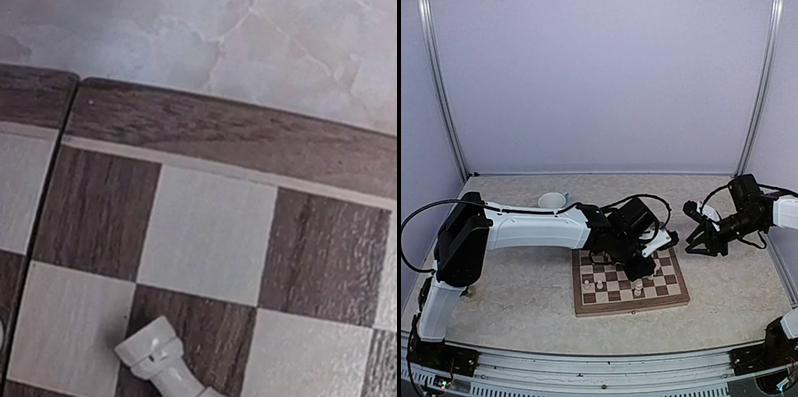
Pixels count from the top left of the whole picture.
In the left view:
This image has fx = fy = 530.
### Verify: the surface at [213, 83] has smaller depth from the camera than the surface at [312, 191]. Answer in JSON.
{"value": false}

### I'm checking: the cream rook at [175, 379] further than 5 cm from the camera? Answer in JSON.
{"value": true}

### Could you estimate how far the surface at [8, 319] is from the camera, in cm? Answer in JSON.
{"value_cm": 12.6}

### Estimate depth: the surface at [395, 316]. In cm, please. Answer in JSON.
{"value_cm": 12.5}

### Tell me how far into the scene the surface at [84, 334] sits, measured from the camera. In cm, please. Answer in JSON.
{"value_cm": 12.5}

### distance from the cream rook at [175, 379] to the surface at [213, 83], in cm? Answer in JSON.
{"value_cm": 9.6}

### Could you estimate how far the surface at [140, 256] is from the camera, in cm? Answer in JSON.
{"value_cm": 12.9}

### For this image, is the surface at [235, 199] less than 20 cm away from the camera? Answer in JSON.
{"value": true}

